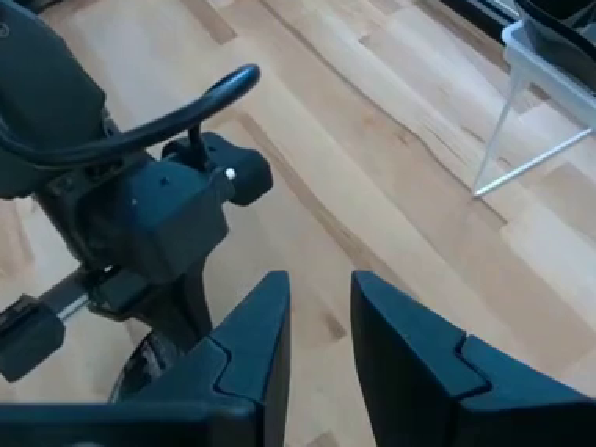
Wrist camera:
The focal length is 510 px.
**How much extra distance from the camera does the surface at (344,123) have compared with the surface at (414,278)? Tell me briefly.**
Depth difference is 7.9 cm.

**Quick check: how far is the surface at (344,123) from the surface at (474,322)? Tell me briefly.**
About 19.8 cm.

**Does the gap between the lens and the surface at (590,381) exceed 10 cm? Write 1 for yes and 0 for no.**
1

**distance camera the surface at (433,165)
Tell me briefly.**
It's about 41.2 cm away.

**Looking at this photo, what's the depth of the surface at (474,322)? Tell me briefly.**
Depth: 34.6 cm.

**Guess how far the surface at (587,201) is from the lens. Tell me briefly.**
Maybe 38.0 cm.

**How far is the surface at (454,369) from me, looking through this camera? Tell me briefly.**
About 6.7 cm from the camera.

